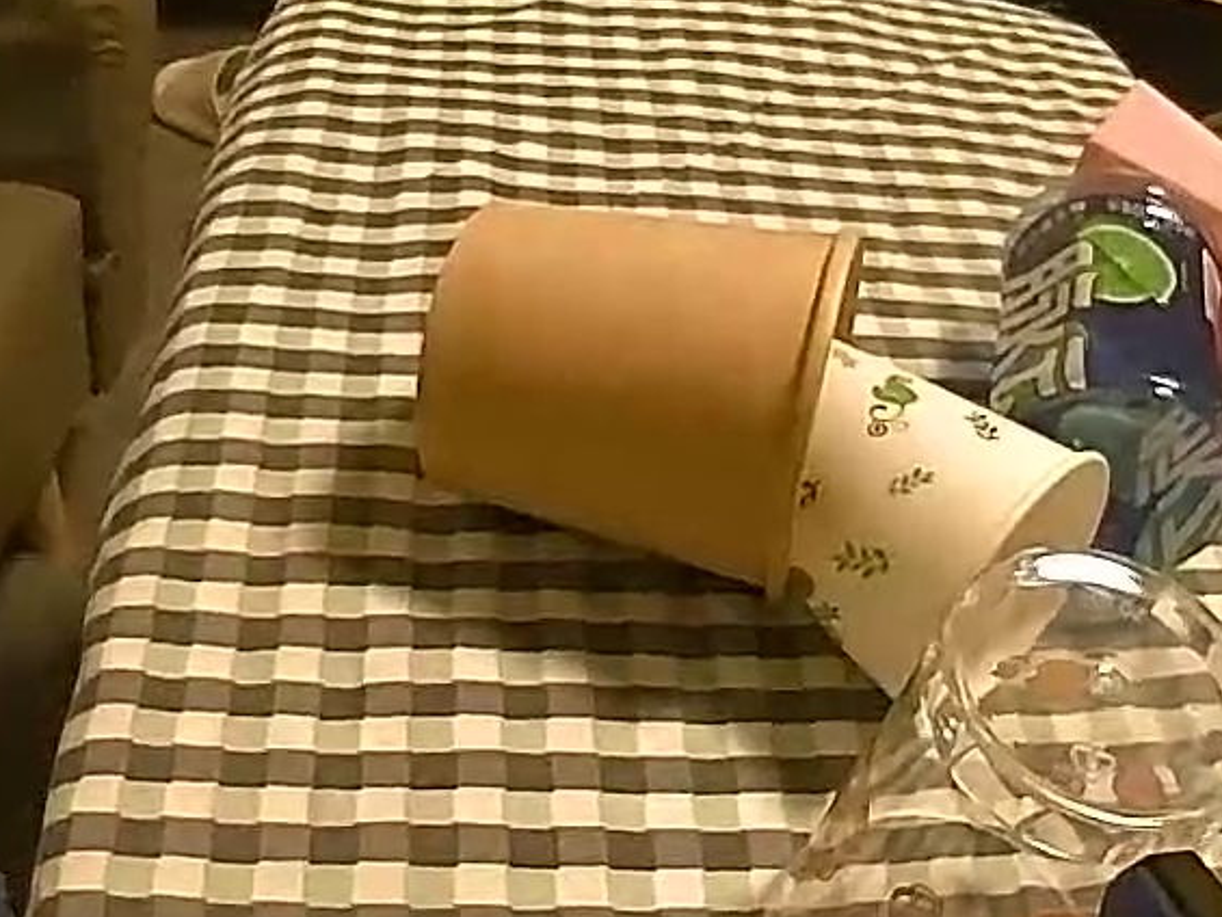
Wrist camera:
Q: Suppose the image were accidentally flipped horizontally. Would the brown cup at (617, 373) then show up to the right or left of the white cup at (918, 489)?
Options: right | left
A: right
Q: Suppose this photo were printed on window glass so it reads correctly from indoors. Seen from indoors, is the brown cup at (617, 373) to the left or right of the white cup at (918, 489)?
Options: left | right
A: left
